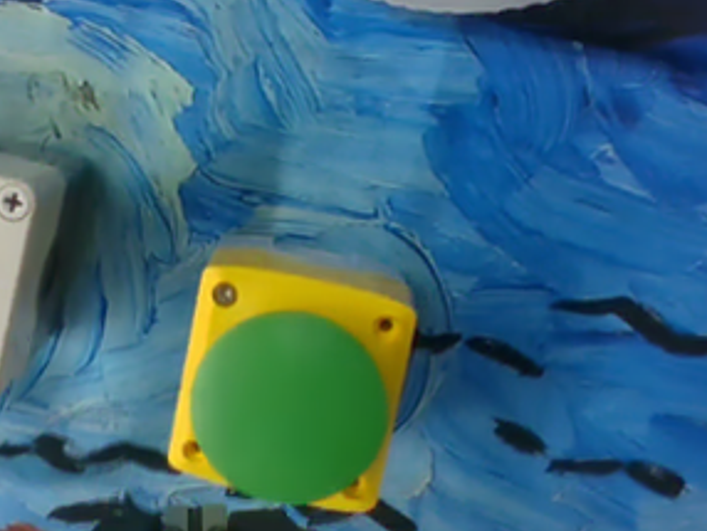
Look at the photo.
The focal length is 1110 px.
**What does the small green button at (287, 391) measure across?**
5.7 centimeters, roughly.

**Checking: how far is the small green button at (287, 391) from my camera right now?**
Close to 33.3 centimeters.

